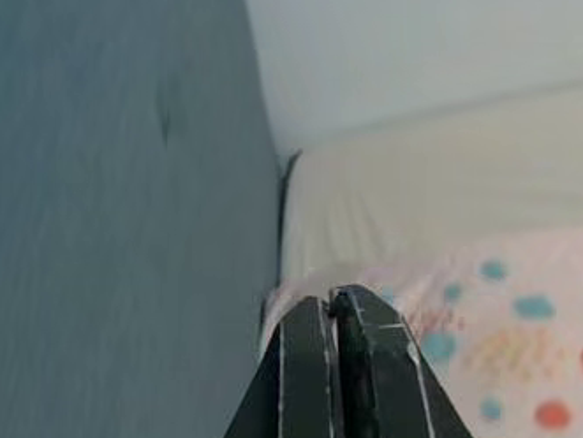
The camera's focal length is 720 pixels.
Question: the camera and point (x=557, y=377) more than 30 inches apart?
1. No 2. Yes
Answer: 1. No

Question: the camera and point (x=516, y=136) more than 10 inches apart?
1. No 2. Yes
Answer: 2. Yes

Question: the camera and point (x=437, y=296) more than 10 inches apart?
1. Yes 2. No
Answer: 1. Yes

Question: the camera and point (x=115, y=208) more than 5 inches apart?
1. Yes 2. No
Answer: 1. Yes

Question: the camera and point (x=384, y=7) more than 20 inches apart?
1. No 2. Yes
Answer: 2. Yes

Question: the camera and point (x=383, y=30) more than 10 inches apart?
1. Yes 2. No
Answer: 1. Yes

